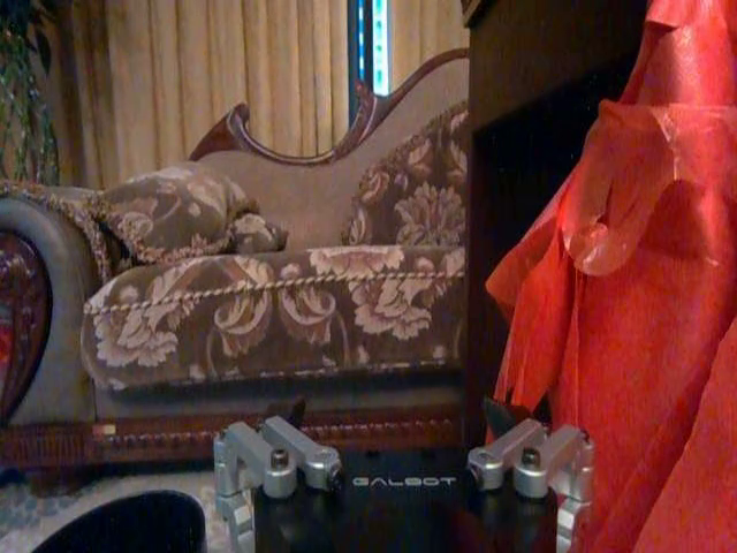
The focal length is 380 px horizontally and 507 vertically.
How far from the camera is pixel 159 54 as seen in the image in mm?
2223

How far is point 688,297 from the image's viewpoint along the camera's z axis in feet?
0.55

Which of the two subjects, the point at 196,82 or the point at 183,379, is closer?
the point at 183,379

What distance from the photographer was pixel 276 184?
174.7 centimetres

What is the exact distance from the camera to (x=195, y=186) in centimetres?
114.3

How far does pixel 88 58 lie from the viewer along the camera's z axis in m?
2.22

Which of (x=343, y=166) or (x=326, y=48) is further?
(x=326, y=48)

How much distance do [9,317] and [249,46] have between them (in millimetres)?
1732

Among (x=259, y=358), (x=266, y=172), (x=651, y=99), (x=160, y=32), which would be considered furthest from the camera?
(x=160, y=32)

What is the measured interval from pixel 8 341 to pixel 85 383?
0.626 ft

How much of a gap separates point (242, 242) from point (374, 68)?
1350mm

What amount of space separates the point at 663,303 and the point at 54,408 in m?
1.25

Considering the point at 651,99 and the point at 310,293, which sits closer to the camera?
the point at 651,99

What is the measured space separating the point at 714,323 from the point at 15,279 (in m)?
1.26

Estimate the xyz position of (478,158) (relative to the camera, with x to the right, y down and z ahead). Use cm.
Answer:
(16.4, -14.6, 57.6)

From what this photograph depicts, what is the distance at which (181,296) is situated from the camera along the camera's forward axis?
2.883 feet

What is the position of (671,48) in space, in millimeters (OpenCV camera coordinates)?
(142, -84, 176)

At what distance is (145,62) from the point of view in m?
2.23

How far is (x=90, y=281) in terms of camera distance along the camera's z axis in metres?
0.95

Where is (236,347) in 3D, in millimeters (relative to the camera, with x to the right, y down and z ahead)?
(-317, 110, 876)

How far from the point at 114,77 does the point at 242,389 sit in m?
2.11

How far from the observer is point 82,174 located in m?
2.39

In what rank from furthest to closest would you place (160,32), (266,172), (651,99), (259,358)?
(160,32) → (266,172) → (259,358) → (651,99)
